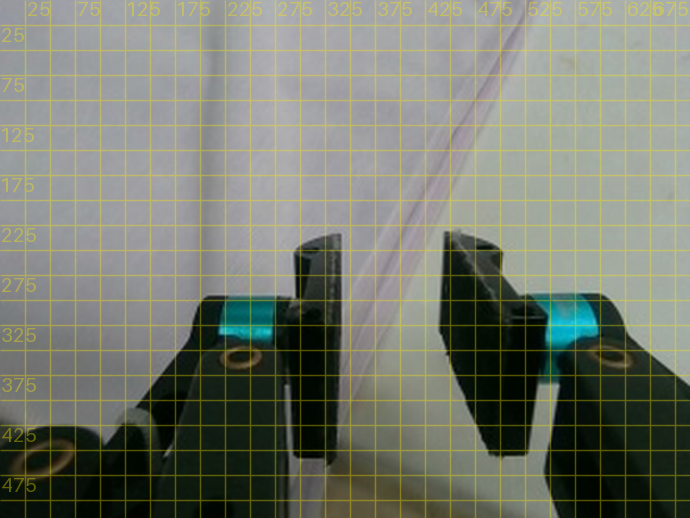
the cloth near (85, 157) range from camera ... 0.205 metres
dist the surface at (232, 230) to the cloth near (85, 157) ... 0.080 metres
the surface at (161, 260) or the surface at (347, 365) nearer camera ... The surface at (347, 365)
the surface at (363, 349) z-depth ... 0.147 metres
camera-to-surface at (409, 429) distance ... 0.133 metres
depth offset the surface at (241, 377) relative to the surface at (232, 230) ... -0.113 metres
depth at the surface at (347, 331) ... 0.152 metres
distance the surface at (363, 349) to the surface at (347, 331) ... 0.008 metres
